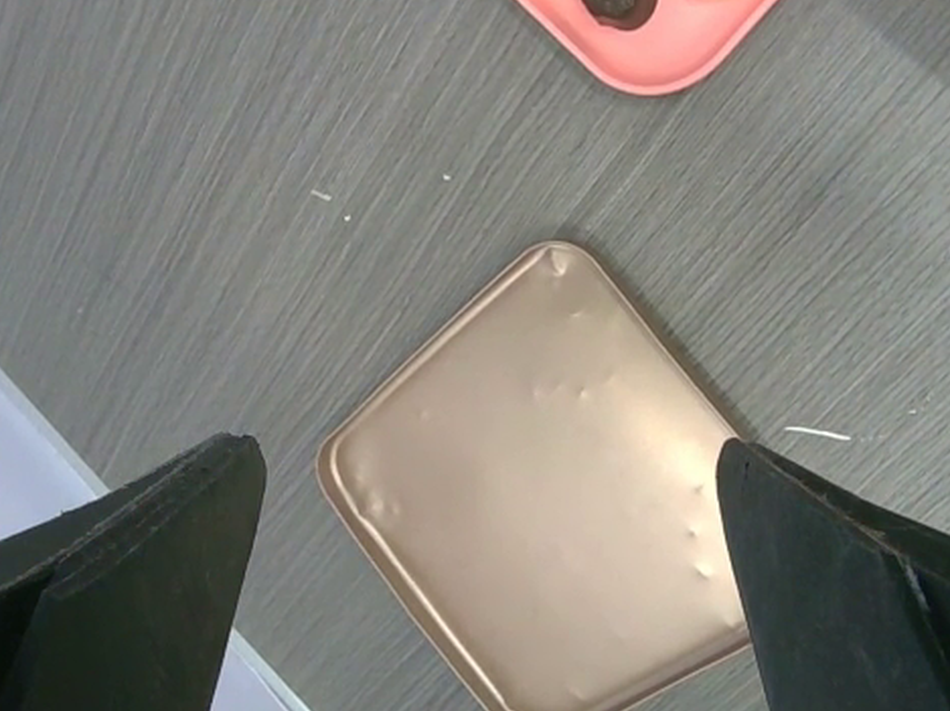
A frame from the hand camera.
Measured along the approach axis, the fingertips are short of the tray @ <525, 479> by four inches.
